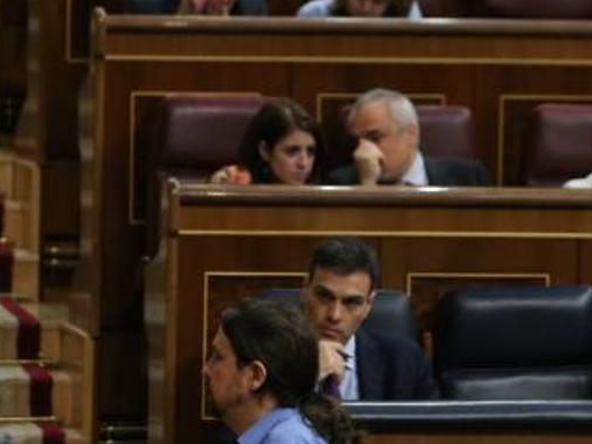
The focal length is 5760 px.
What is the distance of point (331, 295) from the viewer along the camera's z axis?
6.85 m

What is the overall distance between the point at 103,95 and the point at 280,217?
123 centimetres

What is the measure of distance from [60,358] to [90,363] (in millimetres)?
504

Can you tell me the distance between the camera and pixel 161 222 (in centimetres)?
756

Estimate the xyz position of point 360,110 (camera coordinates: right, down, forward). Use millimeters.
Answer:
(93, -159, 8259)

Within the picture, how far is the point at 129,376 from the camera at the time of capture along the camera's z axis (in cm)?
844

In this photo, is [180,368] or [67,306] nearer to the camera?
[180,368]

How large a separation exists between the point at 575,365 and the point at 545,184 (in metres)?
1.36

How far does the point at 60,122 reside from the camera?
379 inches

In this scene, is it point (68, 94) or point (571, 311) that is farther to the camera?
point (68, 94)

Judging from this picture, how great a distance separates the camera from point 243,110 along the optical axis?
8447mm

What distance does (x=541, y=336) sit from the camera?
7.44 m

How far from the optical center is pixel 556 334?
7.47m

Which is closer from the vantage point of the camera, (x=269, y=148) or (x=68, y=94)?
(x=269, y=148)

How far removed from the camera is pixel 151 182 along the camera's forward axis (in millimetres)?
8431

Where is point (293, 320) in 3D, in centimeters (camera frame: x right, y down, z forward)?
(0, 10, 560)

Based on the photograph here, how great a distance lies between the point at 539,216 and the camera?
7.68 m

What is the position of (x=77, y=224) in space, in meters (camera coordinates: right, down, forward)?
(-0.37, 0.00, 9.63)

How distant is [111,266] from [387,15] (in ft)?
3.01

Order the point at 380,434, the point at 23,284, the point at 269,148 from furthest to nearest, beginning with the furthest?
the point at 23,284 > the point at 269,148 > the point at 380,434

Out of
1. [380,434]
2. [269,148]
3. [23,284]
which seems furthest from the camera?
[23,284]

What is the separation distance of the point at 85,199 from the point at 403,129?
736 mm

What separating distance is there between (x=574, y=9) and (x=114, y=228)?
1.82m
